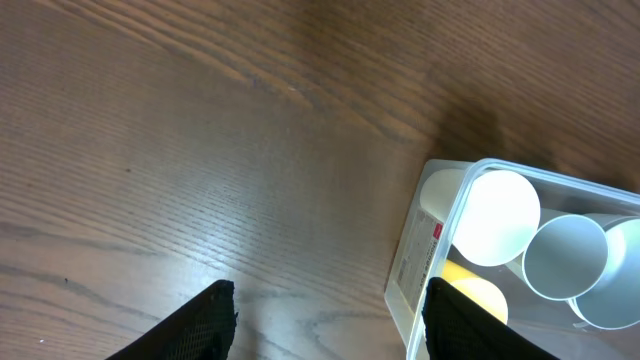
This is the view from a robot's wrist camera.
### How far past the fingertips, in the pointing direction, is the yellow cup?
Approx. 13.3 centimetres.

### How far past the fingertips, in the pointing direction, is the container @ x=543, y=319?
Approx. 20.7 centimetres.

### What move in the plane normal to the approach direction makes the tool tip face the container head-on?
26.9 centimetres to the right, 25.2 centimetres down.

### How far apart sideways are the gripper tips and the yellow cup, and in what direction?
12.5 centimetres to the right.

